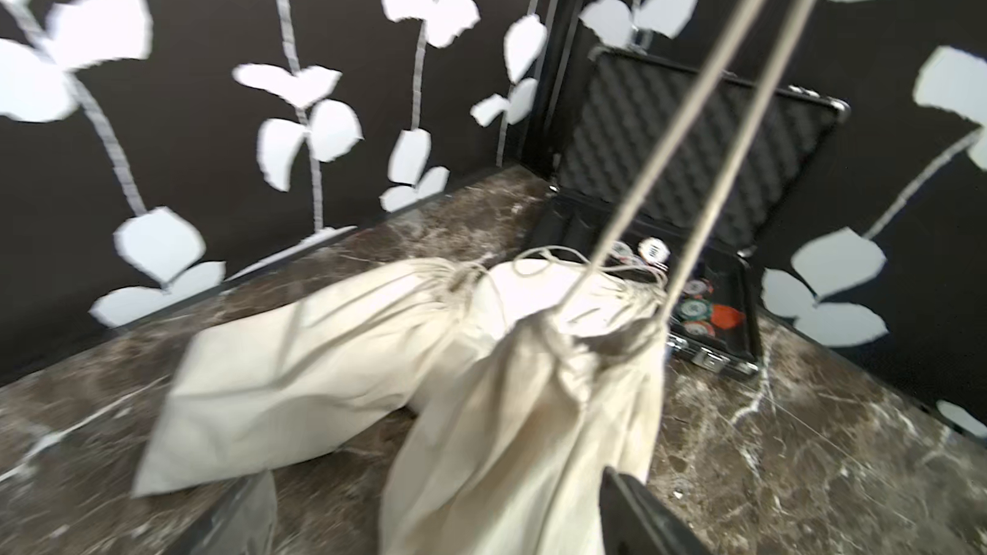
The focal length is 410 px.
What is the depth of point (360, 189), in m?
0.636
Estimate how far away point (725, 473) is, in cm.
40.6
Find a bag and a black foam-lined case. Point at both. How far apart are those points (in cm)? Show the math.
Bag: at (287, 378), depth ≈ 33.6 cm
Black foam-lined case: at (638, 86), depth ≈ 57.6 cm
Gap in the image plane ≈ 51.4 cm
Depth gap = 57.6 − 33.6 = 24.0 cm
Distance = √(gap in the image plane² + depth gap²) = √(51.4² + 24.0²) = 56.7 cm
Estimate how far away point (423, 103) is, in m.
0.631
